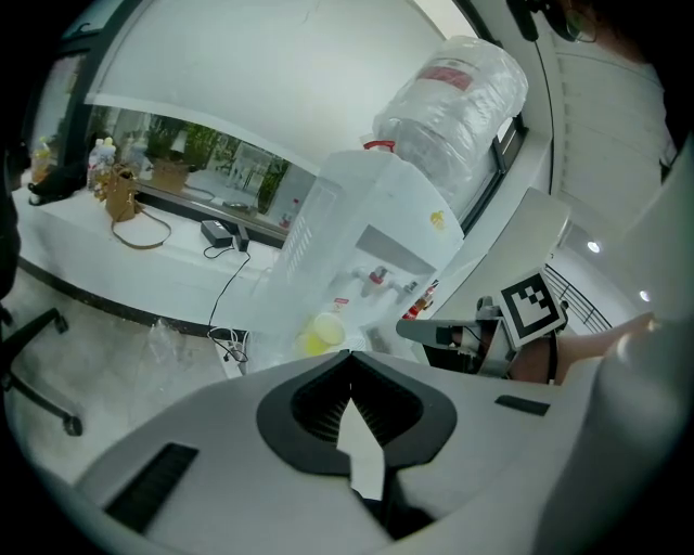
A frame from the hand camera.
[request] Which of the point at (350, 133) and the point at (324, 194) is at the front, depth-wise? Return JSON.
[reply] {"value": "point at (324, 194)"}
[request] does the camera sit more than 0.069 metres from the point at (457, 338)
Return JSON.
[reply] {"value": true}
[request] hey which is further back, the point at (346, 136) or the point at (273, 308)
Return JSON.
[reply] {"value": "point at (346, 136)"}
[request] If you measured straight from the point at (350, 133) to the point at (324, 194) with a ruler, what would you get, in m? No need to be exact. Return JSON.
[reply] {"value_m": 0.61}
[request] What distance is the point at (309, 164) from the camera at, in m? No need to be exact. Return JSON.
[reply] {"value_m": 0.67}
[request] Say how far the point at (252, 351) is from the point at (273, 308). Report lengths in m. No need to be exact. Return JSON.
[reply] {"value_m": 0.33}
